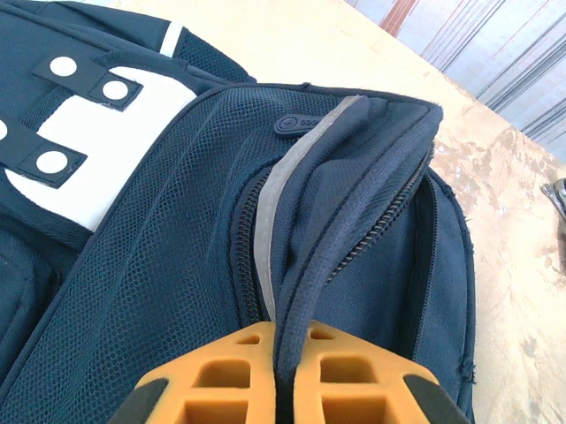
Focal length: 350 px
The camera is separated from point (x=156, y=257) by 142 mm.
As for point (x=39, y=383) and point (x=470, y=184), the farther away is point (x=470, y=184).
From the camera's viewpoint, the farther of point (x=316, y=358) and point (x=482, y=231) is point (x=482, y=231).
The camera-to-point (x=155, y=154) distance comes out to 170 mm.
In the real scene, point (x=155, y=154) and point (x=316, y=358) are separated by 134 mm, point to point.
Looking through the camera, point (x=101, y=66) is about 217 mm away.
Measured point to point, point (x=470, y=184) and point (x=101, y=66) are 414 mm apart.
